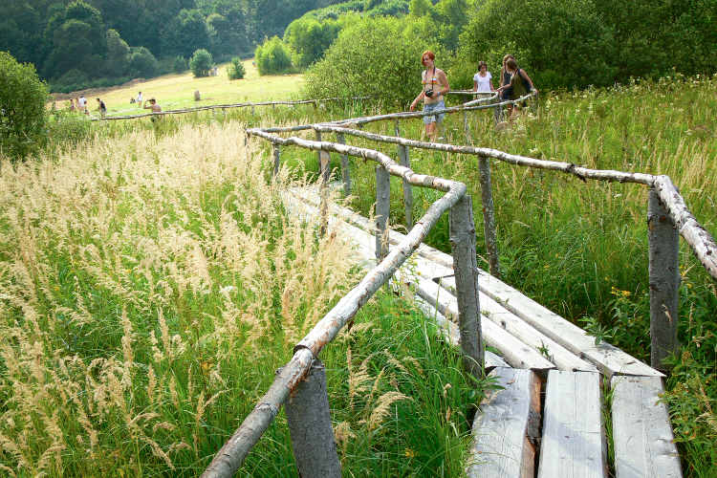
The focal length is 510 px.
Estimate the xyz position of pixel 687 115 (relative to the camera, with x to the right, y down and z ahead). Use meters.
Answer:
(5.50, -2.07, 8.45)

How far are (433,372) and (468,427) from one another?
0.34 meters

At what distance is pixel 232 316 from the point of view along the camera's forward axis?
2.35 metres

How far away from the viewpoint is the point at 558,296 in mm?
4238

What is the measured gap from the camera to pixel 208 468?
3.51 feet

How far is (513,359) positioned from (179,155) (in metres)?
5.60

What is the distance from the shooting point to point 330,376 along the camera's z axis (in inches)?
104

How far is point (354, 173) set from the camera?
26.9ft

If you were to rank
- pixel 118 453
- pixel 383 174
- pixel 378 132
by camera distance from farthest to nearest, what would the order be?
pixel 378 132 → pixel 383 174 → pixel 118 453

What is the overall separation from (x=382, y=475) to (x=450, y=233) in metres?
1.32

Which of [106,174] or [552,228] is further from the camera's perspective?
[106,174]

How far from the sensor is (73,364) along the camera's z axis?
8.59 ft

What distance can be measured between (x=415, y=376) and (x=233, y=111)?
1716 cm

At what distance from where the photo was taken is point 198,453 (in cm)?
222

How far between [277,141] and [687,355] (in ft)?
16.2

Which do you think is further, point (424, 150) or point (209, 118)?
point (209, 118)

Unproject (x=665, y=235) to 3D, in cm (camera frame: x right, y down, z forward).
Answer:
(179, -2, 295)

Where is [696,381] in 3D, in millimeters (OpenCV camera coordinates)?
(1607, 680, 2406)

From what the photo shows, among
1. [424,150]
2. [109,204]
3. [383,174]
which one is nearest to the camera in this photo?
[383,174]

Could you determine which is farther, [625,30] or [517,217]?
[625,30]

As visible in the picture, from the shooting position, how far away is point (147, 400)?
2527mm

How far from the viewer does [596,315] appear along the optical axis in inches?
153

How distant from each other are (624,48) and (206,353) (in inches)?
829
